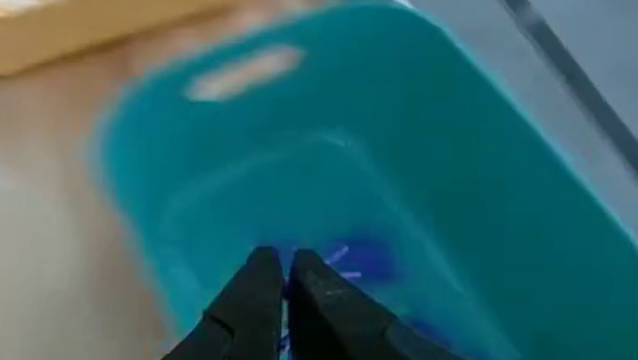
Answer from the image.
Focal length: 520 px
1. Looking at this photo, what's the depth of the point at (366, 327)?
7.3 centimetres
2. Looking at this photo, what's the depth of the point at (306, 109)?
24.7 centimetres
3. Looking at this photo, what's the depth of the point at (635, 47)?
170.0 centimetres
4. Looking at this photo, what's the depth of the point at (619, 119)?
154.7 centimetres
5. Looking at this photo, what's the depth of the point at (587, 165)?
144.6 centimetres
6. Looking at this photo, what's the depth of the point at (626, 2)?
179.0 centimetres
